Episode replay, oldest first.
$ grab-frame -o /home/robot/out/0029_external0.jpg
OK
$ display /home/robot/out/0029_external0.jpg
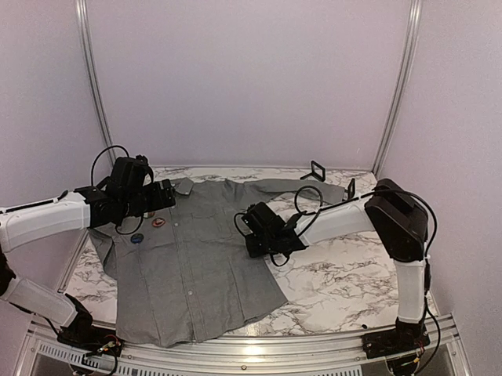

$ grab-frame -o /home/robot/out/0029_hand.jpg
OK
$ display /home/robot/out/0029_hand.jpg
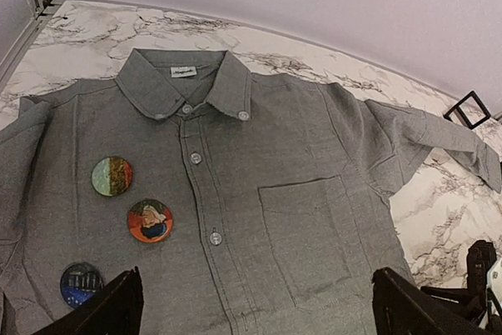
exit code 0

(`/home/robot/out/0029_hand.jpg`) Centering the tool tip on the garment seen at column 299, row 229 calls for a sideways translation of 2 in right.
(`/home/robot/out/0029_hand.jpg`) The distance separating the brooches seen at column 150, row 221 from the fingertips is 8 in.
